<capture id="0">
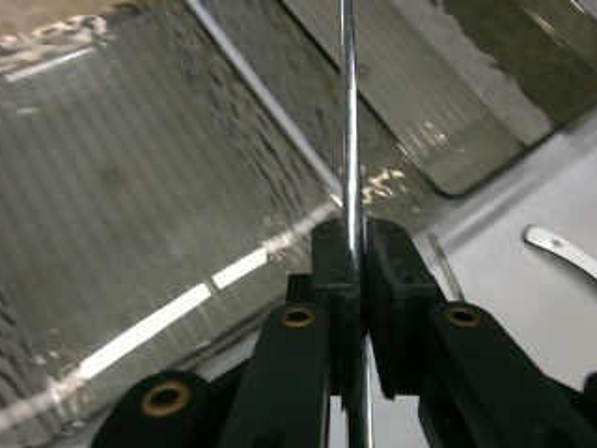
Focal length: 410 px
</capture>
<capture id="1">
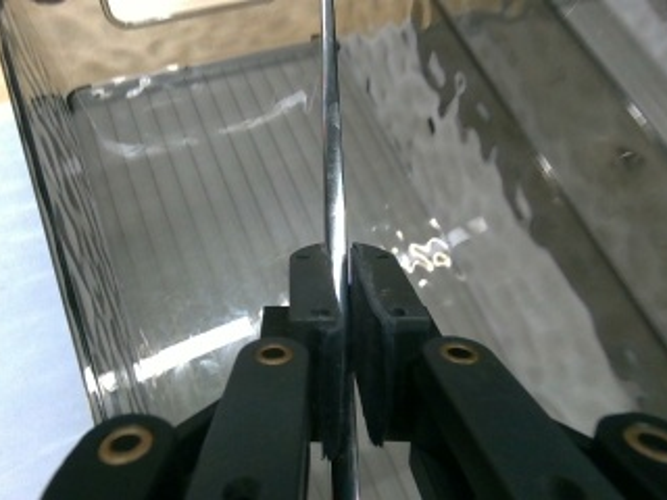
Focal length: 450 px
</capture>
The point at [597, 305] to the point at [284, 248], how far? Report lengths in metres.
0.121
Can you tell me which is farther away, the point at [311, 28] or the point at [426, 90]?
point at [311, 28]
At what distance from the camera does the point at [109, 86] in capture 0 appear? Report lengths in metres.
0.276
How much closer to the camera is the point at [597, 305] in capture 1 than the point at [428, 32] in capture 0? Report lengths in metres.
0.179
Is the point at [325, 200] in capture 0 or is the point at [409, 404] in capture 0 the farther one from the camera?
point at [409, 404] in capture 0
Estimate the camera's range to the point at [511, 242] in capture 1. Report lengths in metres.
0.180
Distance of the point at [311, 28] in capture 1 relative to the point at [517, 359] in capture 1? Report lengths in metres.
0.198
